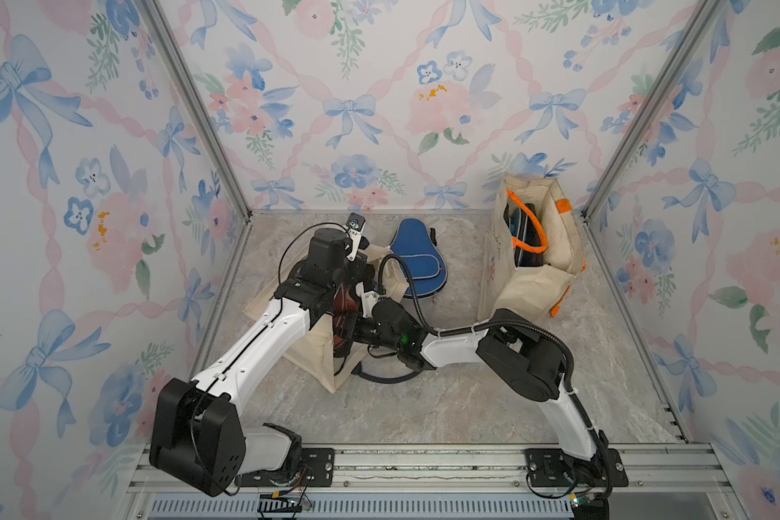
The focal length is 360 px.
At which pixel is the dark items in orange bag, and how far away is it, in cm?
(522, 228), 93.2 cm
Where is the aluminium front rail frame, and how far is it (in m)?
(353, 471), 0.765 m
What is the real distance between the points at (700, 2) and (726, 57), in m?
0.14
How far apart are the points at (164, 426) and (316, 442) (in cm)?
44.5
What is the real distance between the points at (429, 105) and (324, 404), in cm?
80.7
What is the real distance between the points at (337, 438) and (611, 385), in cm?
66.3
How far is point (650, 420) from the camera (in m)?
0.82
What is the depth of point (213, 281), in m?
1.08
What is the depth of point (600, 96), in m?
0.95
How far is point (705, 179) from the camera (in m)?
0.80
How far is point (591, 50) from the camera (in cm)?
86.5
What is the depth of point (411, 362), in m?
0.73
